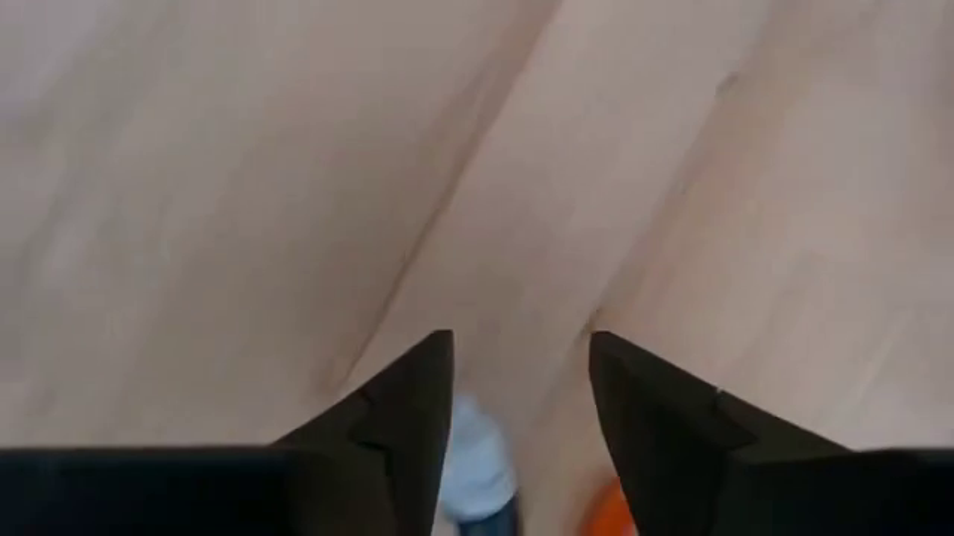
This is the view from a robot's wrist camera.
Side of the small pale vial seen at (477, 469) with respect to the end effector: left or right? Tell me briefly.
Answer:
Looks like left.
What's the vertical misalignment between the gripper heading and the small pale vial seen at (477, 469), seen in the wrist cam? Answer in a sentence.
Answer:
That's 3.5cm down, gripper frame.
